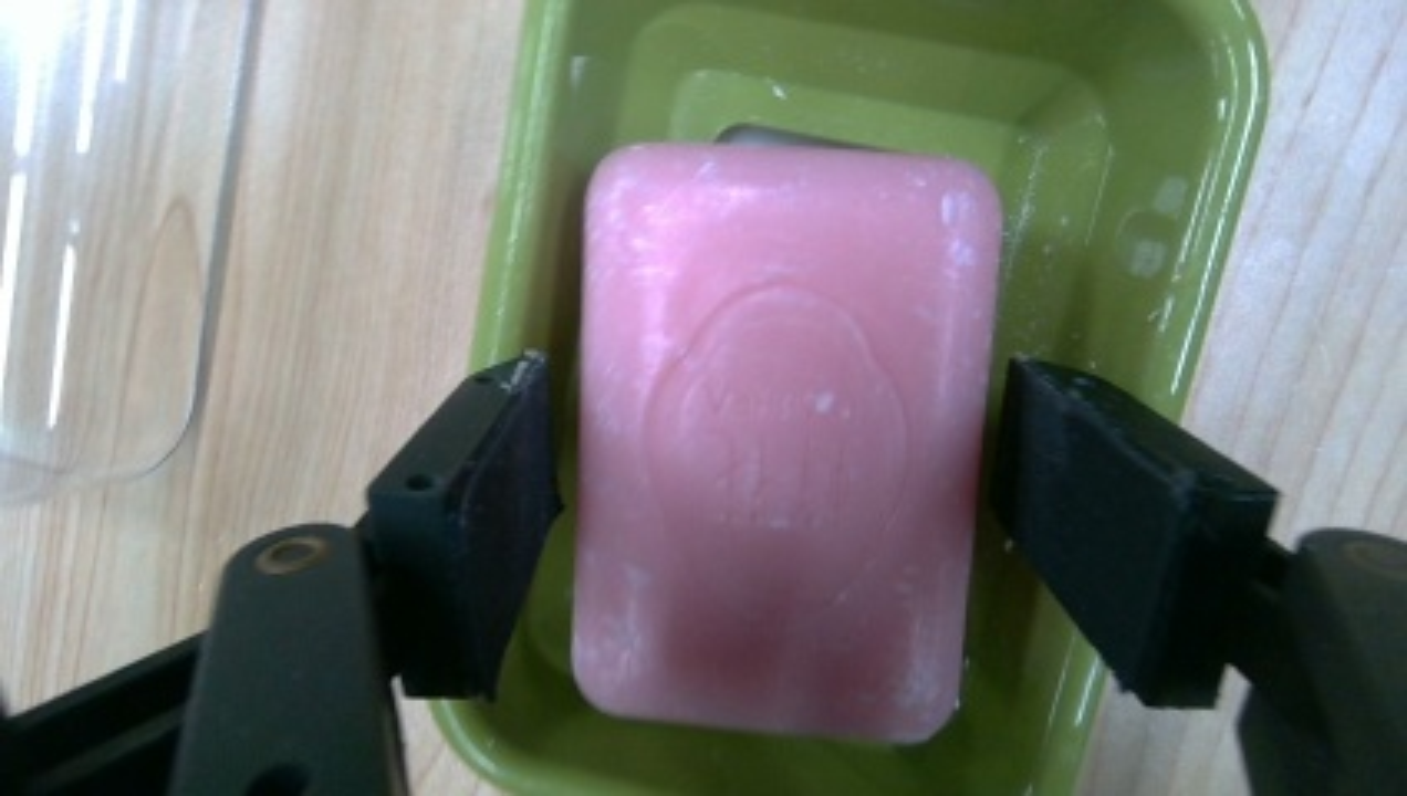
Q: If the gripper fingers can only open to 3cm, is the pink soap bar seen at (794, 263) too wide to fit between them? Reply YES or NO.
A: YES
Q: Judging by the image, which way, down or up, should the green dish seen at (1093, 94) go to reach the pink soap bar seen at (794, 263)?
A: Down
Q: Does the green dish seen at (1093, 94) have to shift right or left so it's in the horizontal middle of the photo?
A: Left
